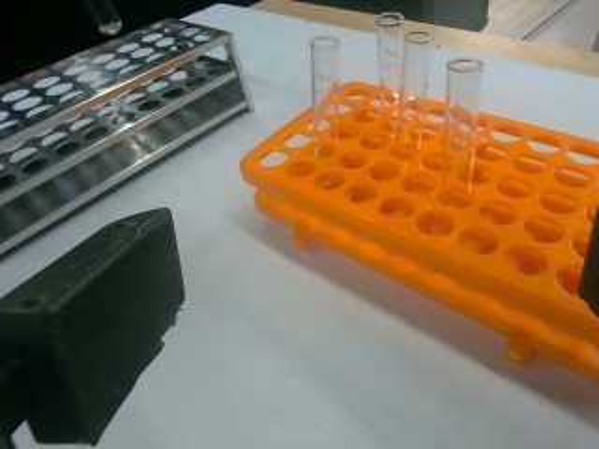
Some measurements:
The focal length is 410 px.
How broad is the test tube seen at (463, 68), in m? 0.015
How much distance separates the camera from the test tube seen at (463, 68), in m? 0.170
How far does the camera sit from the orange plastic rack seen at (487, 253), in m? 0.190
